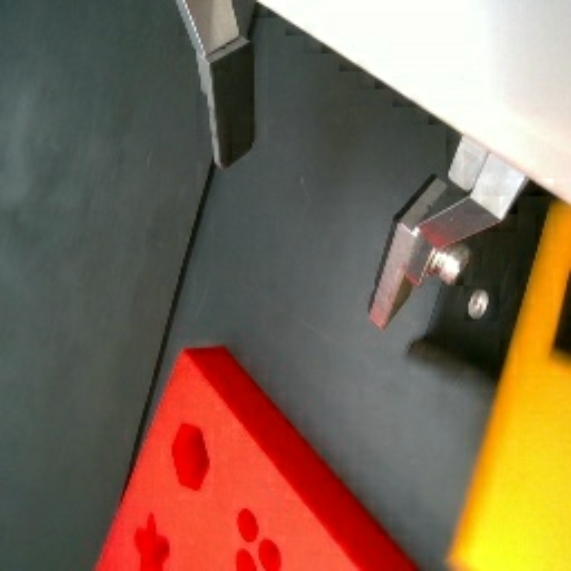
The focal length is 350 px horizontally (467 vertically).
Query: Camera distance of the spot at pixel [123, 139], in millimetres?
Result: Approx. 289 millimetres.
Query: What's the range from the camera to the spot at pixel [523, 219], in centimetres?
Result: Approx. 20.0 centimetres.
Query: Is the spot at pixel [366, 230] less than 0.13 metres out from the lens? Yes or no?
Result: No.
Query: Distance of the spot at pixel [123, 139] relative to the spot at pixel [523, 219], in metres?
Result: Approx. 0.292 metres.
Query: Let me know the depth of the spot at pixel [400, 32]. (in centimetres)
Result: Approx. 6.8 centimetres.
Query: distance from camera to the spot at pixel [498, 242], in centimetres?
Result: Approx. 20.5 centimetres.
